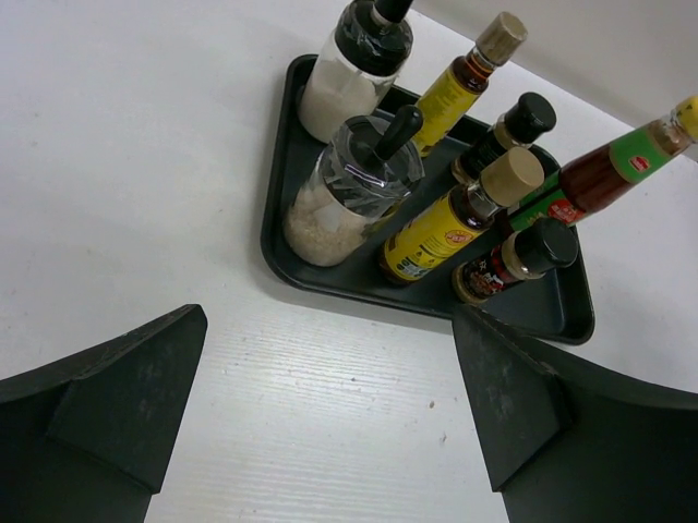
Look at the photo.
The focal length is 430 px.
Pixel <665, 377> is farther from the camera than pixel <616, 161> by 13.1 centimeters.
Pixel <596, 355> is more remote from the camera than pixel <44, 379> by 35.7 centimeters.
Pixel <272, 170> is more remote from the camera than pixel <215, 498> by 8.0 centimeters.
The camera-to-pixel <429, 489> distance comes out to 31.1 centimeters.
